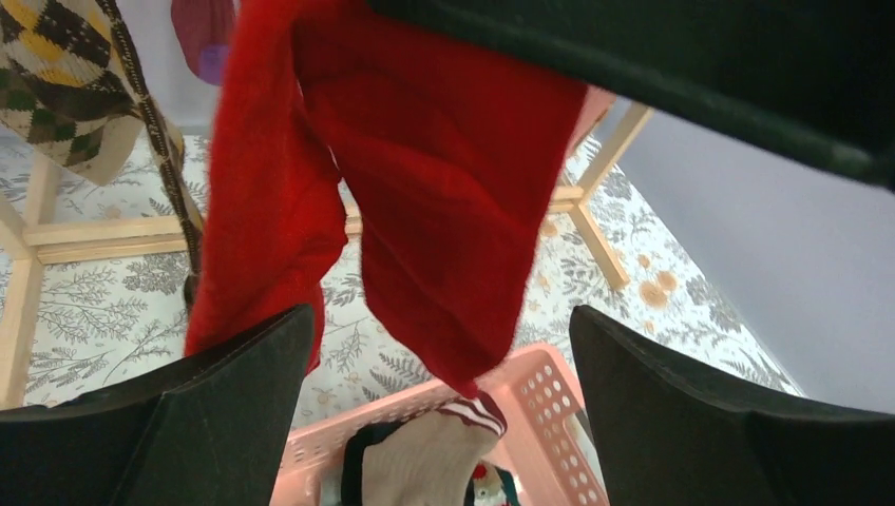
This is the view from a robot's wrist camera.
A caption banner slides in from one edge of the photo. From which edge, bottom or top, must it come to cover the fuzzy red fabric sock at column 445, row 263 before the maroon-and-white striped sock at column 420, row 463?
top
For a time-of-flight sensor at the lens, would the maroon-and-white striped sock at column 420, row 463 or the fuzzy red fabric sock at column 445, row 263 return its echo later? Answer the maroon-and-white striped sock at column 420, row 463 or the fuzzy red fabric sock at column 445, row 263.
the maroon-and-white striped sock
